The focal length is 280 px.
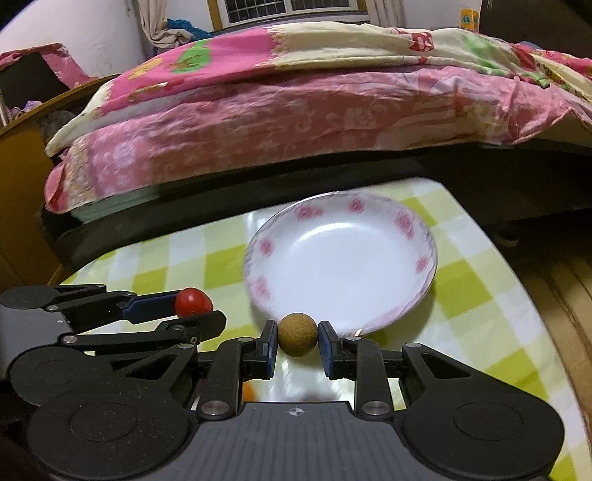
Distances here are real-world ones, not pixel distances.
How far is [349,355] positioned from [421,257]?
0.170 m

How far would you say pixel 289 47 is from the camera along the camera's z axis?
1.025ft

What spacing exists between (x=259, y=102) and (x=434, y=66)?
0.267m

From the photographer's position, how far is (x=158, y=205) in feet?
1.143

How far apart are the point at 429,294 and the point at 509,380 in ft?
0.368

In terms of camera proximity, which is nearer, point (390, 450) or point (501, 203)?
point (390, 450)

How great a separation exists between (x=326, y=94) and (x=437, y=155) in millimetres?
175

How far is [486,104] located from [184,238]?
47.7 centimetres

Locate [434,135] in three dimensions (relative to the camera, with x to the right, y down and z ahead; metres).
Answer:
(0.188, -0.173, 0.319)

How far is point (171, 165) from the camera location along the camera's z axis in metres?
0.323

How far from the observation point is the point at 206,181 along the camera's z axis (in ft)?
1.159

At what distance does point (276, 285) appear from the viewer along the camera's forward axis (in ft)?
0.870

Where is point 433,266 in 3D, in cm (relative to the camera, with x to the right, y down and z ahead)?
(11.3, 0.5, 21.1)

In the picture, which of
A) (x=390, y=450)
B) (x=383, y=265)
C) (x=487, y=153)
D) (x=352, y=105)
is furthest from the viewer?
(x=487, y=153)

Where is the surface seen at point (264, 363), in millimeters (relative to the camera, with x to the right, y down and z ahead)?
(-12, 37, 95)

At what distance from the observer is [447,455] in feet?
0.119

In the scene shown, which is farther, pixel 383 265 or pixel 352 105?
pixel 352 105

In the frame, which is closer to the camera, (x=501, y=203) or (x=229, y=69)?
(x=229, y=69)

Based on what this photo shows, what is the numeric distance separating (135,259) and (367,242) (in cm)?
31.8

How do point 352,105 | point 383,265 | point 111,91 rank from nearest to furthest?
point 383,265 → point 352,105 → point 111,91

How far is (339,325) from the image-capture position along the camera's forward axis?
221mm

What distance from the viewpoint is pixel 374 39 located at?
0.292 m

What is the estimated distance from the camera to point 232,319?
0.856ft
